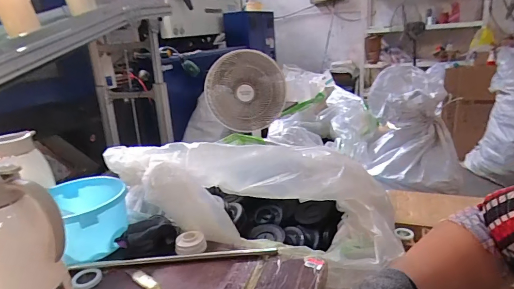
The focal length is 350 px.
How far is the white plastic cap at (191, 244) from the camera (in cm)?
77.0
